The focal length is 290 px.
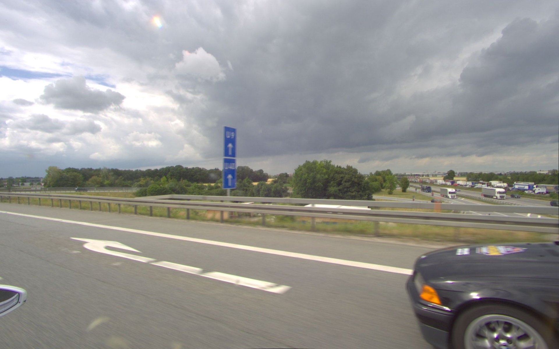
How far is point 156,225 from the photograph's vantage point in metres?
9.76

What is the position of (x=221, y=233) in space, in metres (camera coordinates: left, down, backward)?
(1.69, 1.50, -8.31)

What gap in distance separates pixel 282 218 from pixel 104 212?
30.4 ft

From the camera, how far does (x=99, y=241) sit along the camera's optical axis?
711cm

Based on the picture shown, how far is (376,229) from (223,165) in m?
6.31

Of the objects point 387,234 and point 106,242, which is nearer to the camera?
point 106,242

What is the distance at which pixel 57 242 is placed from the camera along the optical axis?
709 centimetres

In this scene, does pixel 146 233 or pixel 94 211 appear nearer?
pixel 146 233

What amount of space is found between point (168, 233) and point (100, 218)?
5675 mm

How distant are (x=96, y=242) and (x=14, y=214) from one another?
10.1 m

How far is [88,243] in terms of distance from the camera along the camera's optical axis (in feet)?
22.5

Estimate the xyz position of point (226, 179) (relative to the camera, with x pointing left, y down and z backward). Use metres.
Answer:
(2.23, -0.03, -11.99)

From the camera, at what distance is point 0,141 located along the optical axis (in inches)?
1277

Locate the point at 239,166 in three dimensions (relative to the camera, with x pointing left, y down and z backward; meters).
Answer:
(1.75, -0.54, -12.44)

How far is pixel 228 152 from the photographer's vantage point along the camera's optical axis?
39.5 ft

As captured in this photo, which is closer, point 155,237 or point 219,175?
point 155,237

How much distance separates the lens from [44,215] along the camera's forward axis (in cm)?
1286

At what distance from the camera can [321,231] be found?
8.99 metres

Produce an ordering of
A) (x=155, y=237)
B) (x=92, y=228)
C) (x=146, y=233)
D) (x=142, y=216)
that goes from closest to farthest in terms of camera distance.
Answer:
(x=155, y=237)
(x=146, y=233)
(x=92, y=228)
(x=142, y=216)

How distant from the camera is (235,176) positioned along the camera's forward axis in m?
12.5

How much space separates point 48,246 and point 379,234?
8487 mm

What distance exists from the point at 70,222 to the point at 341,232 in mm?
9965

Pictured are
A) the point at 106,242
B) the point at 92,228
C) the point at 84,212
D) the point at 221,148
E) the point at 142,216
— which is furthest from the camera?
the point at 84,212
